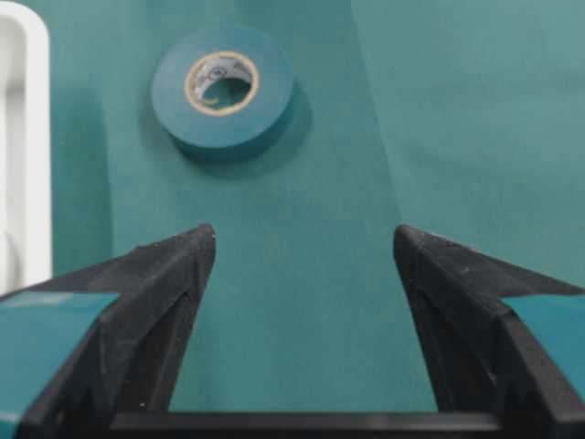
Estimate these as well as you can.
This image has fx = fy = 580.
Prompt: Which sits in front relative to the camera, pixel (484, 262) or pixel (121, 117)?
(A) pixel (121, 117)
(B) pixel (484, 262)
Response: B

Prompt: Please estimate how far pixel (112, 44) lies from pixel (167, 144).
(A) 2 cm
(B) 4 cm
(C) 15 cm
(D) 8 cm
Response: D

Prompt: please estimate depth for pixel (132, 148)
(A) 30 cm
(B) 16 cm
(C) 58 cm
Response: A

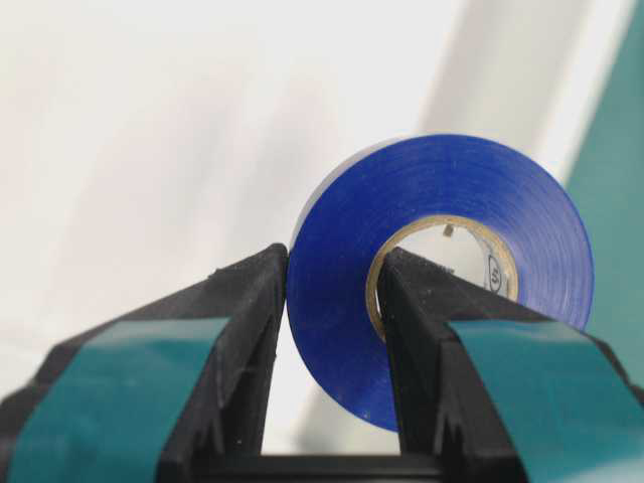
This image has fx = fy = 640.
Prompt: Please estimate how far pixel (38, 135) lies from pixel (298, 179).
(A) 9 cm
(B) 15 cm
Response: A

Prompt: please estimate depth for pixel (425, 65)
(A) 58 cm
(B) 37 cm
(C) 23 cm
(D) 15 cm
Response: C

